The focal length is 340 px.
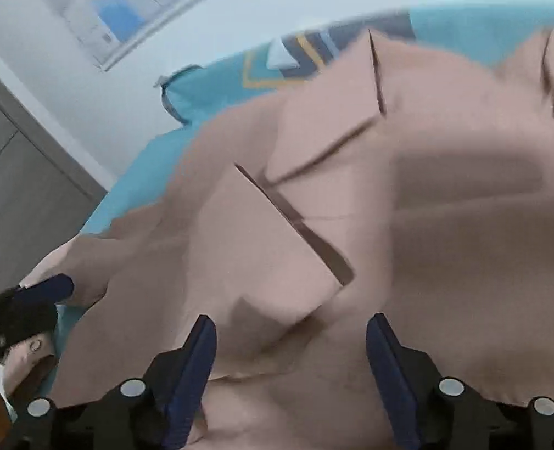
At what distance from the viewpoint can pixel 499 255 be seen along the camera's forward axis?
4.57 inches

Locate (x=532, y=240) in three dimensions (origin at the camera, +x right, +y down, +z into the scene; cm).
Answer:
(10.5, 0.5, 11.1)

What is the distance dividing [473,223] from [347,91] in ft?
0.399

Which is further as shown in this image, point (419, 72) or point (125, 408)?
point (419, 72)

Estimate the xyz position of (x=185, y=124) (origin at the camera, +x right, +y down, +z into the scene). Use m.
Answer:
(-0.160, -0.176, 0.558)

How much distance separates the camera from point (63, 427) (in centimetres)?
6.2

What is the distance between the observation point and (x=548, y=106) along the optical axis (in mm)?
134

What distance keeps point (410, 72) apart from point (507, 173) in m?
0.103

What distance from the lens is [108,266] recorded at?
0.825 ft

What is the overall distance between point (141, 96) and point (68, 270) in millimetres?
496

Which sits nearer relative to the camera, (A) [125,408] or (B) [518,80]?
(A) [125,408]

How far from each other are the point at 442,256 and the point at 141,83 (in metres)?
0.638

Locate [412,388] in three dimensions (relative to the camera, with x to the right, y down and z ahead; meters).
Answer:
(0.035, 0.042, 0.075)

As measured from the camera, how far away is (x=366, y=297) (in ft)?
0.448

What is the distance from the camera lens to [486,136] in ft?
0.474

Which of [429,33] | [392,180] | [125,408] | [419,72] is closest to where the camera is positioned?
[125,408]

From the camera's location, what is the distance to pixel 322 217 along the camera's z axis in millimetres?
169

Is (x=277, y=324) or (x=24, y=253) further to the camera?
(x=24, y=253)

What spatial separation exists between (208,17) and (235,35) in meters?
0.045

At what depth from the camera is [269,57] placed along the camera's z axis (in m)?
0.365

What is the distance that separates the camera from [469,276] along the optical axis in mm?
118

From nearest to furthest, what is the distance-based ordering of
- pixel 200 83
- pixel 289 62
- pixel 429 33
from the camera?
pixel 429 33, pixel 289 62, pixel 200 83

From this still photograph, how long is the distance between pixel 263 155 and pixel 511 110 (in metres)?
0.157
